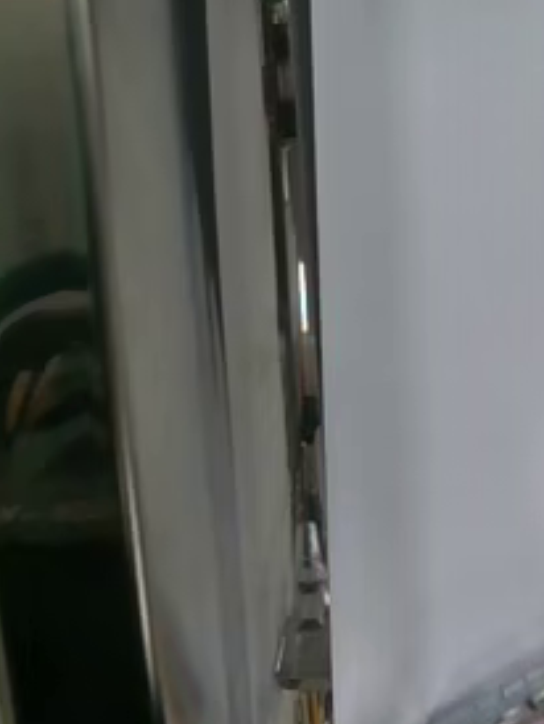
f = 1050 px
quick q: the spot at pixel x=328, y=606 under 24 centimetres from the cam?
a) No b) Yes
b)

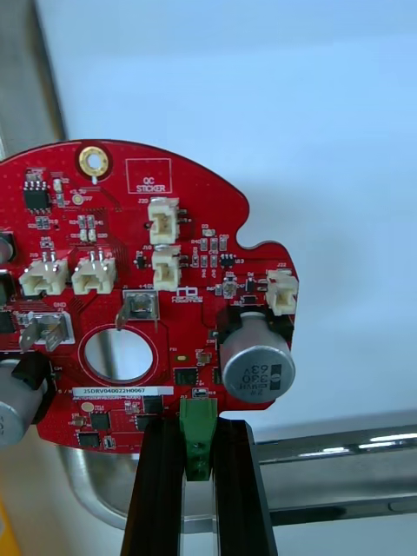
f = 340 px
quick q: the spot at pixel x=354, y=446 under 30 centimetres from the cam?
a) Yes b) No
a)

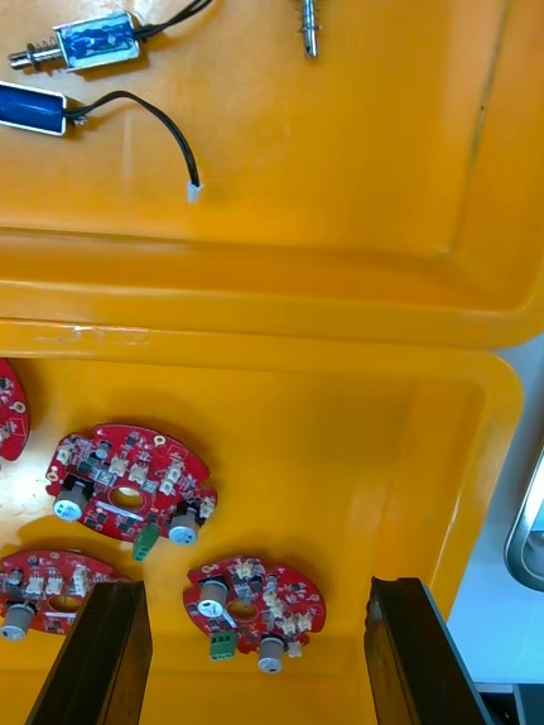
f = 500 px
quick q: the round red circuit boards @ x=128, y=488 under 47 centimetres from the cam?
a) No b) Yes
b)

